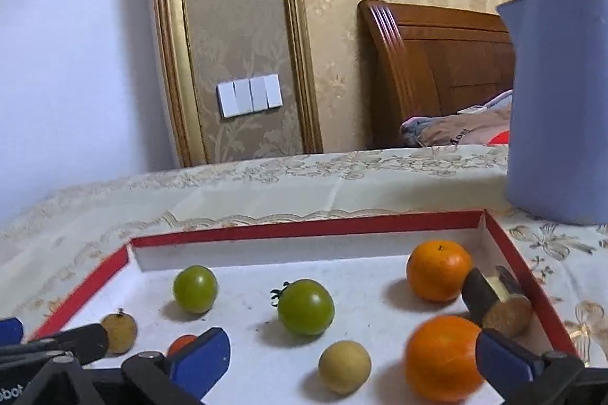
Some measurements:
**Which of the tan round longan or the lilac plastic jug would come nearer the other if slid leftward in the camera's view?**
The lilac plastic jug.

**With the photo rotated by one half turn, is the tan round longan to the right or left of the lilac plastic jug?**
Right.

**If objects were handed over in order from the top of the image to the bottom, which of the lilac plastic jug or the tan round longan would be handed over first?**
The lilac plastic jug.

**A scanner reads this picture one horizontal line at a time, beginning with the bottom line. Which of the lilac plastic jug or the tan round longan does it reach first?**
The tan round longan.

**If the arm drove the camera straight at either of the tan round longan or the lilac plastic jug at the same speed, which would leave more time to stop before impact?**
The lilac plastic jug.

